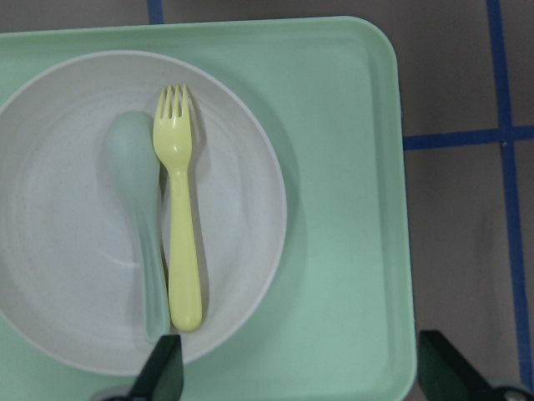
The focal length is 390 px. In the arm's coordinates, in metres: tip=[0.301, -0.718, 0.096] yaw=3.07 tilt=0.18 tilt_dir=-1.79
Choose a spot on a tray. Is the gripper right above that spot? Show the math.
Tray: at (329, 334)
Spot straight below the gripper: (284, 298)
Gap right in the picture: about 0.030 m
Gap up in the picture: about -0.025 m
Picture right, in the arm's axes = (cos(yaw), sin(yaw)) = (cos(3.07), sin(3.07)) = (-0.997, 0.072)
Picture up, in the arm's axes = (-sin(yaw), cos(yaw)) = (-0.072, -0.997)
Move = gap right * picture right + gap up * picture up = 0.030 * (-0.997, 0.072) + (-0.025) * (-0.072, -0.997) = (-0.028, 0.027) m
Goal = tip + move = (0.301, -0.718) + (-0.028, 0.027) = (0.273, -0.691) m
Length of the move = sqrt((-0.028)^2 + 0.027^2) = 0.039 m
Lined up (within 0.02 m)? 0.039 >= 0.02, so no
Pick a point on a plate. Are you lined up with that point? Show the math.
Plate: at (71, 269)
Spot straight below the gripper: (284, 298)
Gap right in the picture: about -0.142 m
Gap up in the picture: about 0.022 m
Picture right, in the arm's axes = (cos(yaw), sin(yaw)) = (cos(3.07), sin(3.07)) = (-0.997, 0.072)
Picture up, in the arm's axes = (-sin(yaw), cos(yaw)) = (-0.072, -0.997)
Move = gap right * picture right + gap up * picture up = -0.142 * (-0.997, 0.072) + 0.022 * (-0.072, -0.997) = (0.140, -0.032) m
Goal = tip + move = (0.301, -0.718) + (0.140, -0.032) = (0.441, -0.750) m
Length of the move = sqrt(0.140^2 + (-0.032)^2) = 0.144 m
Lined up (within 0.02 m)? 0.144 >= 0.02, so no
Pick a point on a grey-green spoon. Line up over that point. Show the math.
Grey-green spoon: at (132, 159)
Spot straight below the gripper: (284, 298)
Gap right in the picture: about -0.097 m
Gap up in the picture: about 0.093 m
Picture right, in the arm's axes = (cos(yaw), sin(yaw)) = (cos(3.07), sin(3.07)) = (-0.997, 0.072)
Picture up, in the arm's axes = (-sin(yaw), cos(yaw)) = (-0.072, -0.997)
Move = gap right * picture right + gap up * picture up = -0.097 * (-0.997, 0.072) + 0.093 * (-0.072, -0.997) = (0.090, -0.100) m
Goal = tip + move = (0.301, -0.718) + (0.090, -0.100) = (0.391, -0.818) m
Length of the move = sqrt(0.090^2 + (-0.100)^2) = 0.135 m
Lined up already (within 0.02 m)? 0.135 >= 0.02, so no
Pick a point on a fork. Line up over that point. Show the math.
Fork: at (173, 146)
Spot straight below the gripper: (284, 298)
Gap right in the picture: about -0.069 m
Gap up in the picture: about 0.100 m
Picture right, in the arm's axes = (cos(yaw), sin(yaw)) = (cos(3.07), sin(3.07)) = (-0.997, 0.072)
Picture up, in the arm's axes = (-sin(yaw), cos(yaw)) = (-0.072, -0.997)
Move = gap right * picture right + gap up * picture up = -0.069 * (-0.997, 0.072) + 0.100 * (-0.072, -0.997) = (0.062, -0.105) m
Goal = tip + move = (0.301, -0.718) + (0.062, -0.105) = (0.363, -0.823) m
Length of the move = sqrt(0.062^2 + (-0.105)^2) = 0.122 m
Lined up already (within 0.02 m)? 0.122 >= 0.02, so no
